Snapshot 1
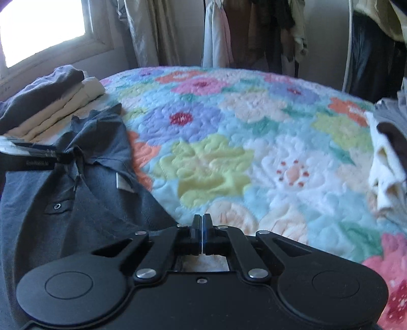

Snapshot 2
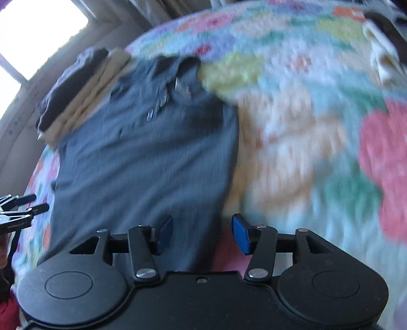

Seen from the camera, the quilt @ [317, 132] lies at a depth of 16.1 cm.
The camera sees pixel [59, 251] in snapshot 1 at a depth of 15.1 cm.
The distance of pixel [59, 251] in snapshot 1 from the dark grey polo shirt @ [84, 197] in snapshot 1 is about 7.1 cm.
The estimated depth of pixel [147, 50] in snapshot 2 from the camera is 59.7 cm.
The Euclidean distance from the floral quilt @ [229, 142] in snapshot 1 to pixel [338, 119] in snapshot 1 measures 27.2 cm.
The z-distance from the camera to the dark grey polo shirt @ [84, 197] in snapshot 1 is 18.7 cm.
